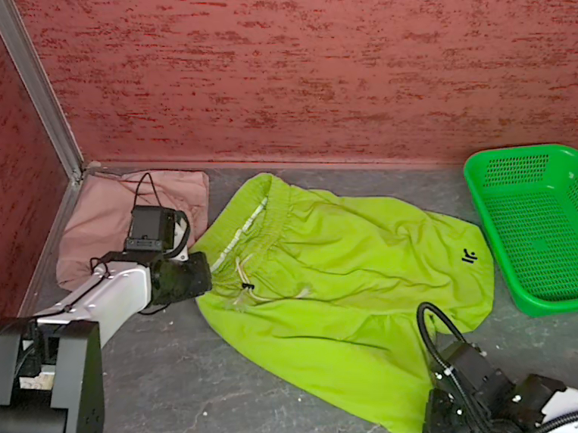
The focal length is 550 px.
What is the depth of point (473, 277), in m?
1.05
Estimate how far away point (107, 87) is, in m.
1.11
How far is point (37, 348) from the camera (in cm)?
51.7
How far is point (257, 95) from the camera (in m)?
1.11
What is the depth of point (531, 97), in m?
1.12
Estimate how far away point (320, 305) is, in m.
0.97
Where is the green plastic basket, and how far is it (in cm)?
(560, 240), 110.7 cm
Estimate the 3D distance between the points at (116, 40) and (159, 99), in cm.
14.6
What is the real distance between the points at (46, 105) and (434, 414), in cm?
93.3
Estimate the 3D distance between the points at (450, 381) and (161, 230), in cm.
44.0
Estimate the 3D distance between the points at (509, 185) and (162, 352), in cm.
78.3
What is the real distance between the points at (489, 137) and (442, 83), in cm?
19.8
